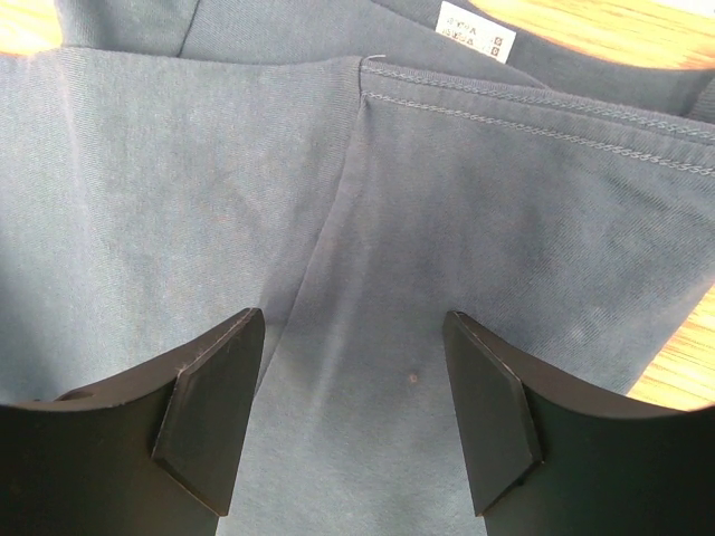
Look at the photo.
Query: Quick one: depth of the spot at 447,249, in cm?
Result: 14.9
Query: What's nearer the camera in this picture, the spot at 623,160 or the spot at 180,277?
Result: spot at 623,160
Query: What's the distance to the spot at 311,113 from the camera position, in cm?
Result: 15.2
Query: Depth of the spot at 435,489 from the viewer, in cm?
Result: 15.9
